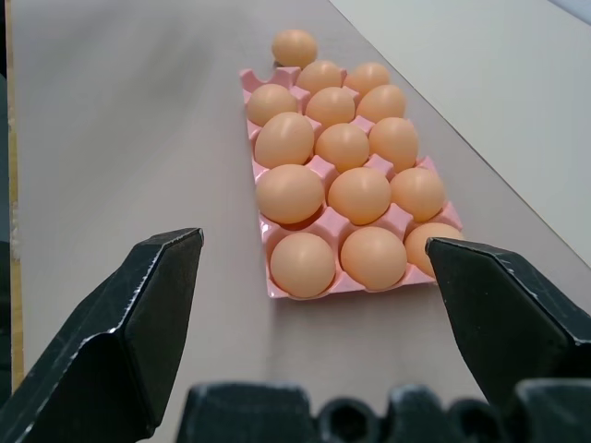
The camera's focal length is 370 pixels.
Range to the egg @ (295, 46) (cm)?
37.6

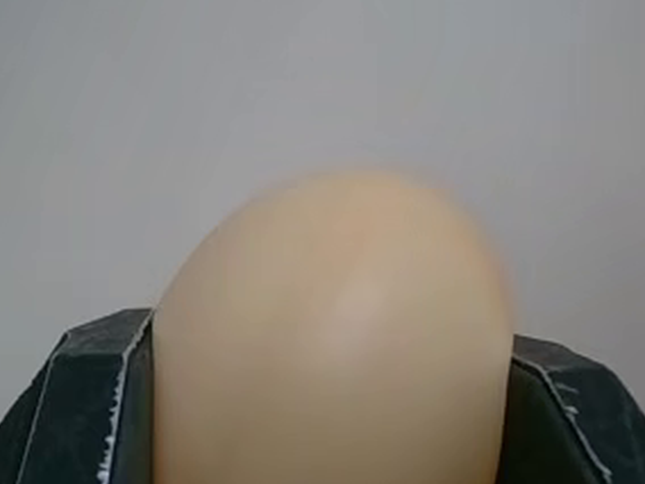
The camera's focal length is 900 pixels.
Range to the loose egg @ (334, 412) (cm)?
7.5

